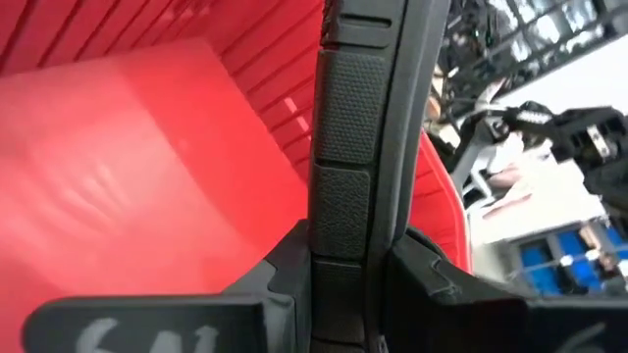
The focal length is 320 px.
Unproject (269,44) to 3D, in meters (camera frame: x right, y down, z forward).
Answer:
(-0.062, -0.180, 0.423)

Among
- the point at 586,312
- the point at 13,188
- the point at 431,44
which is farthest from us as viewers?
the point at 13,188

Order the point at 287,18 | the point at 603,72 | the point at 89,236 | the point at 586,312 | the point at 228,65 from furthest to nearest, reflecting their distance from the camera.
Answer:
the point at 603,72 > the point at 228,65 > the point at 287,18 > the point at 89,236 > the point at 586,312

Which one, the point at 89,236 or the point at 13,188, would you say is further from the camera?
the point at 89,236

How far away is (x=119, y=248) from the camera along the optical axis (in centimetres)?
27.1

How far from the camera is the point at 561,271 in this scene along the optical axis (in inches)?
171.21

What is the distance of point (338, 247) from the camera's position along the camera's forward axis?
0.081m

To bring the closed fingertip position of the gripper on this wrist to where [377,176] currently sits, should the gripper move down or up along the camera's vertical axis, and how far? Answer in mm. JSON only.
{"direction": "up", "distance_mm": 20}

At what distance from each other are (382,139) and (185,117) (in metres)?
0.352

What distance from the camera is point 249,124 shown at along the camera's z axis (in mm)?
461

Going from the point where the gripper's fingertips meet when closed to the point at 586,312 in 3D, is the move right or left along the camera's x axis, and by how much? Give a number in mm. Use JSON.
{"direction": "right", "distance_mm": 20}

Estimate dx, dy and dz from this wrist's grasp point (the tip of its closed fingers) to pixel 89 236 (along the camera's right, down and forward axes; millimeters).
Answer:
(-195, 28, 147)

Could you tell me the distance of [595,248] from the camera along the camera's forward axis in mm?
4173

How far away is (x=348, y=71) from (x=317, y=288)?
5.5cm

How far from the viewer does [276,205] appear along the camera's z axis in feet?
1.474

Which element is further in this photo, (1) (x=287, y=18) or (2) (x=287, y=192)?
(2) (x=287, y=192)

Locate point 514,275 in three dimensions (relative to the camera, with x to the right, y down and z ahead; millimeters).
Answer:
(2959, 1427, 4687)

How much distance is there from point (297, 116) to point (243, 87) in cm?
9.1

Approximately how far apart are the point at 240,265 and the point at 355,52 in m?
0.335

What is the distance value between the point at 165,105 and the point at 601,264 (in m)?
5.600

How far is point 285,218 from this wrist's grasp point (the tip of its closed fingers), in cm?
35.0

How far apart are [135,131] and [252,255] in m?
0.188

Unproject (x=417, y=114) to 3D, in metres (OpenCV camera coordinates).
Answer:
(0.024, -0.015, 0.074)

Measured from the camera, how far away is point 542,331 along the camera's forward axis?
36mm

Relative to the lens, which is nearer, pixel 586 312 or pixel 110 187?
pixel 586 312

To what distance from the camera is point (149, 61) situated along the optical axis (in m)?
0.358

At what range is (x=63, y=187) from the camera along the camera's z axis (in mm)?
253
